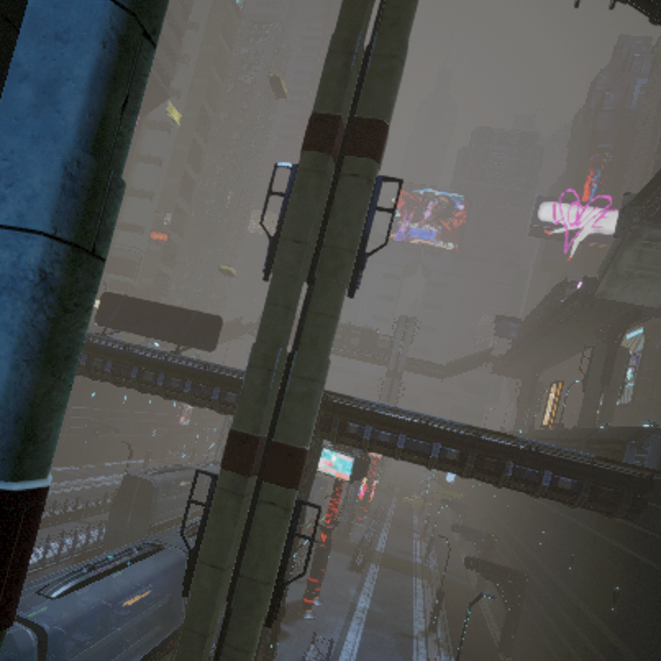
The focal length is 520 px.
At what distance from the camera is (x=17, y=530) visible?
3.50 m

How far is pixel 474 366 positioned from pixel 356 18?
65.5 metres

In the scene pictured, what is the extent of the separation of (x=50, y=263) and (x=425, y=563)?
5013 centimetres

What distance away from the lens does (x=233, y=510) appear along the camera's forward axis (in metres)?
13.4

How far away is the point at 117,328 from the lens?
2949 cm

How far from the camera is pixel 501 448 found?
1970 cm

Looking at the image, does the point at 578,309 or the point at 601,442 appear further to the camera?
the point at 578,309

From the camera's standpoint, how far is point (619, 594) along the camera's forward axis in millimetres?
19392

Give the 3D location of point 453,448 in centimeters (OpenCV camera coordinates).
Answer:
(476, 477, 2076)

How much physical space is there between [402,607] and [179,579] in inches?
794

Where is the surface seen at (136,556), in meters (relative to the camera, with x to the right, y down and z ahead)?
(-6.49, 7.60, 16.36)

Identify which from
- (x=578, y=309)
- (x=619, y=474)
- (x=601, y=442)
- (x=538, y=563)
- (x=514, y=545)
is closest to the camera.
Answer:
(x=619, y=474)

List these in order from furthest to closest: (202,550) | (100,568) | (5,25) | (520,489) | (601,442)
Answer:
(601,442) → (520,489) → (100,568) → (202,550) → (5,25)

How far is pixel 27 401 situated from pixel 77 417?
50.6 m

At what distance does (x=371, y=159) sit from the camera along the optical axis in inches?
578

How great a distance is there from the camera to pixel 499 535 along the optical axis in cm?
4260

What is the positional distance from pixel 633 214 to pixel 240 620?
31.0 m

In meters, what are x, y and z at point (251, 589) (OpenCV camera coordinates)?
(-2.07, 6.77, 12.89)

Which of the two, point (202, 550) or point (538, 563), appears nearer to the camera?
point (202, 550)

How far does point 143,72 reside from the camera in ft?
13.9

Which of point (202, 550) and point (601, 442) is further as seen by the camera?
point (601, 442)

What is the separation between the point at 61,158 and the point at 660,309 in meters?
40.9

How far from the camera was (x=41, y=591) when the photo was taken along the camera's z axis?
40.9 ft
